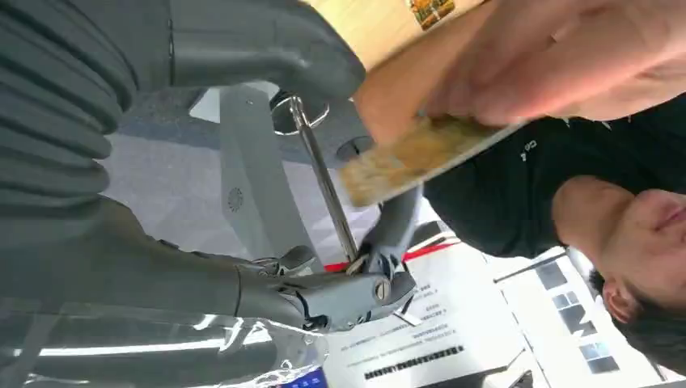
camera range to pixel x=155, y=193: 2.0 m
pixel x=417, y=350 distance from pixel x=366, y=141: 3.7 m
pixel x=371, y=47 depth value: 0.5 m
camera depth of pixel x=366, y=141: 2.4 m
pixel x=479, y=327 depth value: 4.7 m
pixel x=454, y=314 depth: 4.8 m
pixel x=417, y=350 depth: 4.9 m
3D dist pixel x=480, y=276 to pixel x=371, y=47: 4.8 m
